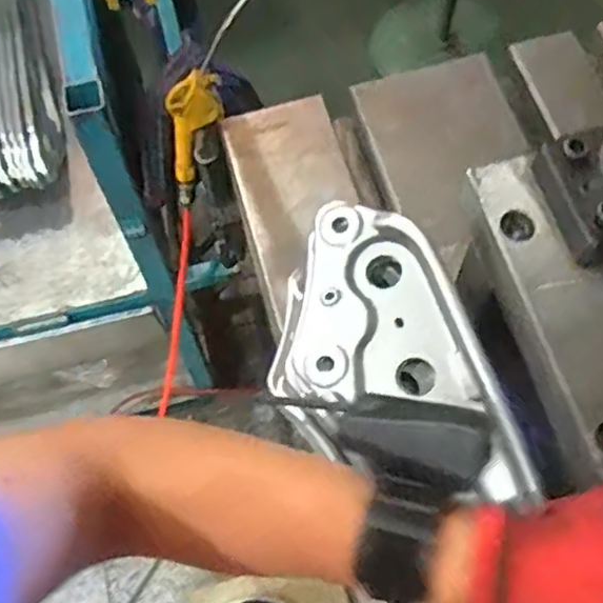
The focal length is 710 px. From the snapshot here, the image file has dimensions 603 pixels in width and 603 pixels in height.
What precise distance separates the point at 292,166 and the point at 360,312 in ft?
0.908

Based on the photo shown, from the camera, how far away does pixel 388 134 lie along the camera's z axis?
0.721 metres

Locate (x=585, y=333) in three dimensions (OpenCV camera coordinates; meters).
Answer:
(0.156, 0.018, 0.395)

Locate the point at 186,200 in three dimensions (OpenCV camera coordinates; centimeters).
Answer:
(-12.9, -11.3, 80.3)

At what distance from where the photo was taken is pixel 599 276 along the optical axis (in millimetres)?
408

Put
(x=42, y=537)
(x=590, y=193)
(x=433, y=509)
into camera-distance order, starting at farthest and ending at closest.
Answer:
(x=590, y=193)
(x=433, y=509)
(x=42, y=537)

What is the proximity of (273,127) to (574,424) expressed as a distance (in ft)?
1.453

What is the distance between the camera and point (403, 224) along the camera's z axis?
477 millimetres

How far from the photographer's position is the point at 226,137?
0.708 m

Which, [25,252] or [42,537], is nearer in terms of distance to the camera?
[42,537]

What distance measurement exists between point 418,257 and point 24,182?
27.97 inches

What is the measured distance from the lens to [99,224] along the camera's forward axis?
40.82 inches

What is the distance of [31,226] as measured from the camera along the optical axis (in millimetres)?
1037

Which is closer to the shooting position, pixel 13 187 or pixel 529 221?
pixel 529 221

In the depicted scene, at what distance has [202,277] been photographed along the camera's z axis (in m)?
1.023

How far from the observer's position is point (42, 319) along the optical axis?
0.989 metres

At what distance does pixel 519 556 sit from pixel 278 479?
0.111 m

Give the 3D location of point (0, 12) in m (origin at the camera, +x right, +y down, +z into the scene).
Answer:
(-0.488, -0.468, 1.164)

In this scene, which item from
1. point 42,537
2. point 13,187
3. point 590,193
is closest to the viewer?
point 42,537

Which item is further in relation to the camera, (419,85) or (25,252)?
(25,252)

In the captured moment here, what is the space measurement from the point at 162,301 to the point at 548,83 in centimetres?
55.9

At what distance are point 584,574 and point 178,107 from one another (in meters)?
0.566

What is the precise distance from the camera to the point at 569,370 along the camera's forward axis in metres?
0.384
